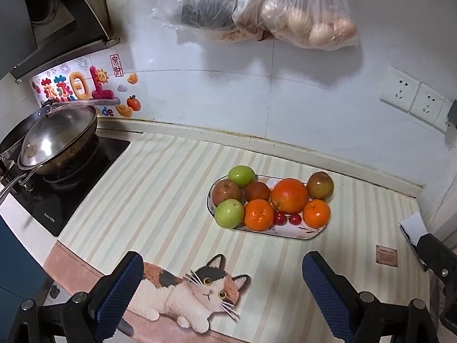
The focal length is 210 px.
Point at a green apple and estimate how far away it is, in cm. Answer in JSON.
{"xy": [229, 213], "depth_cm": 39.2}
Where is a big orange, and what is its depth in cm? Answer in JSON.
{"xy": [289, 194], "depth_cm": 42.0}
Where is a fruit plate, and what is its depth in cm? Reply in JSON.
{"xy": [301, 232], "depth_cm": 43.0}
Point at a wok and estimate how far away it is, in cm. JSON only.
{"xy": [64, 131], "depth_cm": 46.4}
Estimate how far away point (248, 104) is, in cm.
51.1
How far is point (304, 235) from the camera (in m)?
0.418
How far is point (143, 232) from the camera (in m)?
0.458
